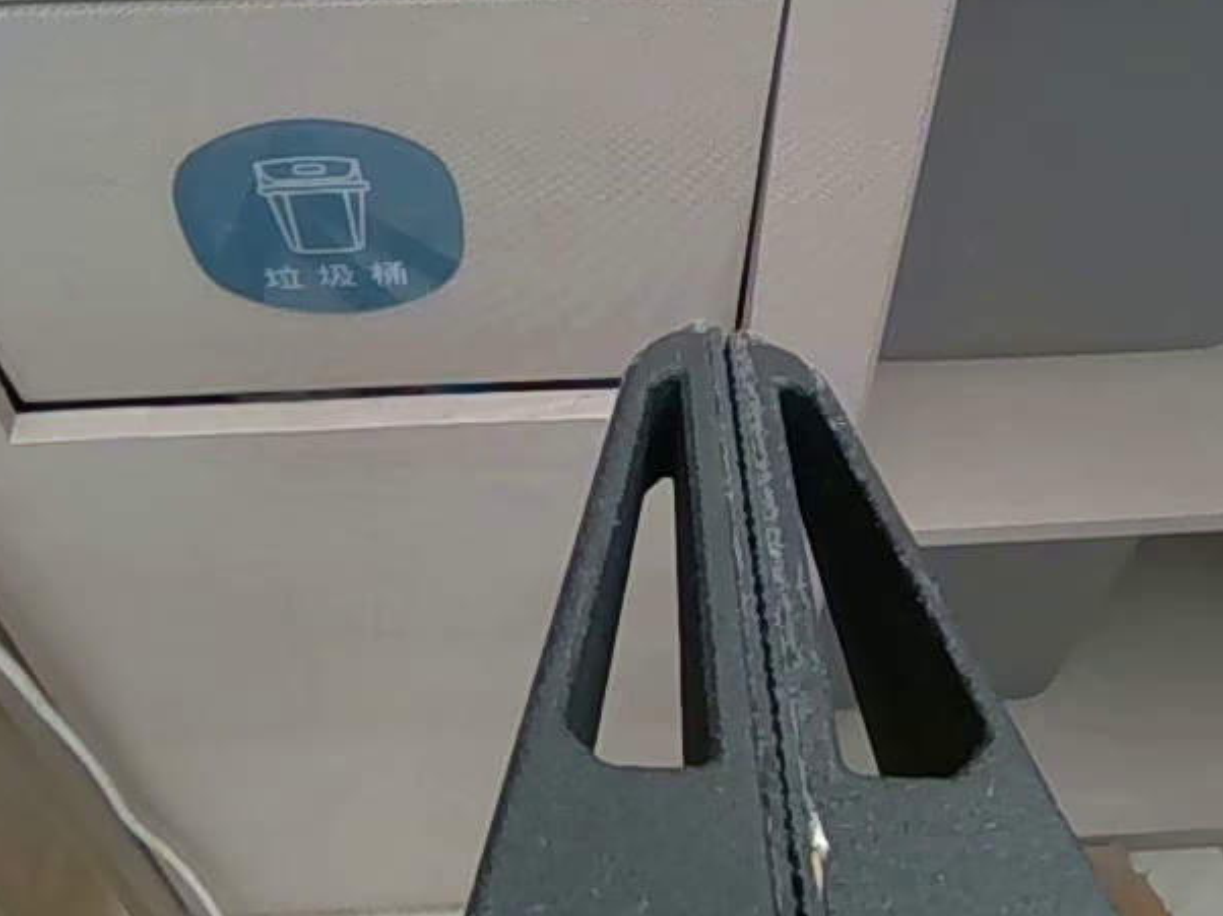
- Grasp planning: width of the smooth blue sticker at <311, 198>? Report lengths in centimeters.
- about 10 cm
